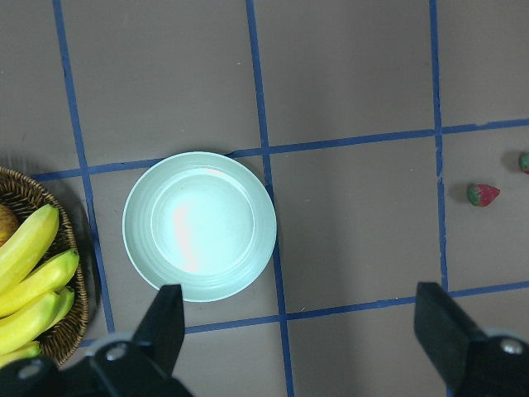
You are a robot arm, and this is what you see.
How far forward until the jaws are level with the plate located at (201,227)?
The forward offset of the plate located at (201,227) from the gripper's fingertips along the approach axis is 13.6 in.
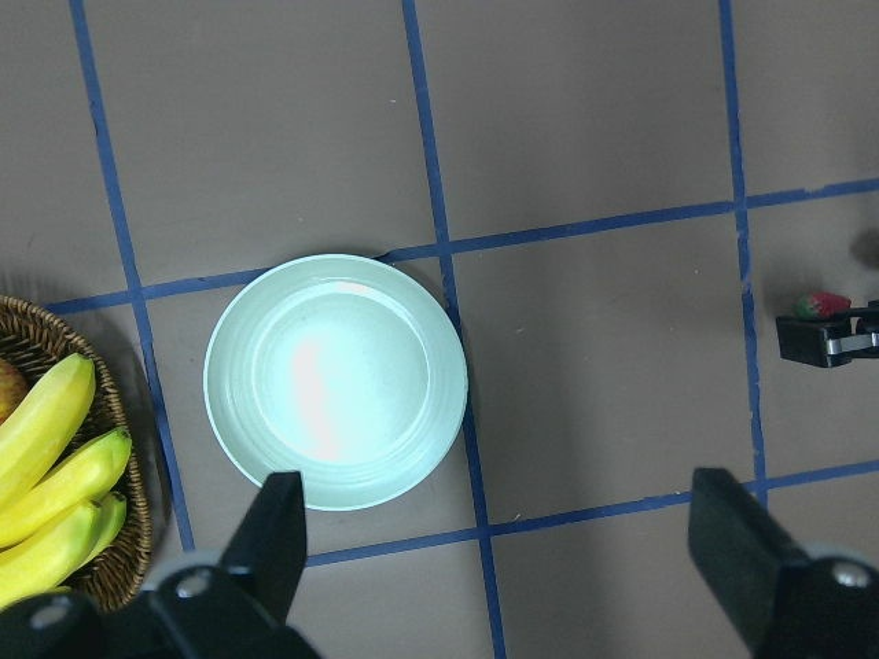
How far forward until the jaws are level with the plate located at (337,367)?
The forward offset of the plate located at (337,367) from the gripper's fingertips along the approach axis is 13.1 in.
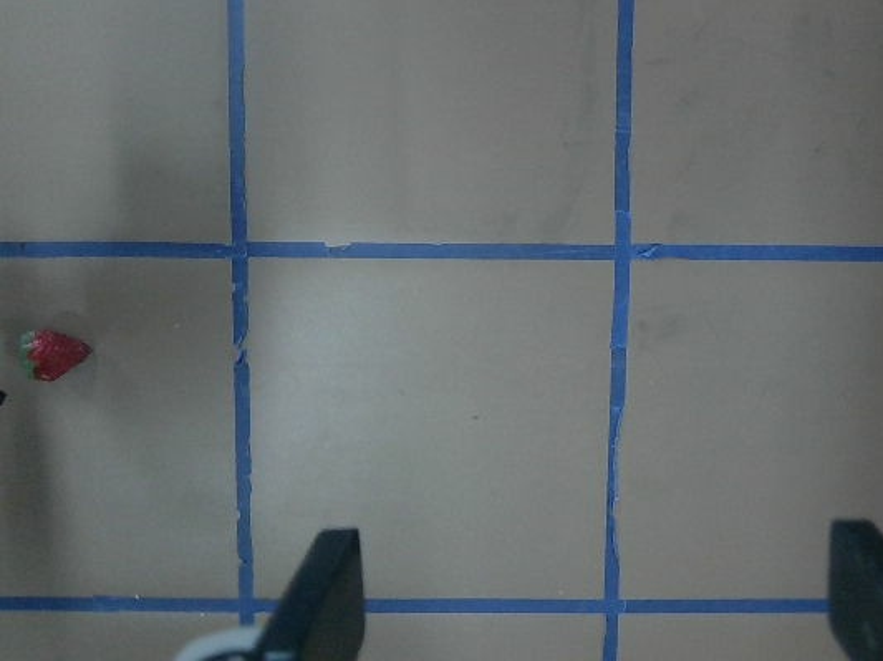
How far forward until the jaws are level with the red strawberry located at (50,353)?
The forward offset of the red strawberry located at (50,353) from the gripper's fingertips along the approach axis is 11.8 in.
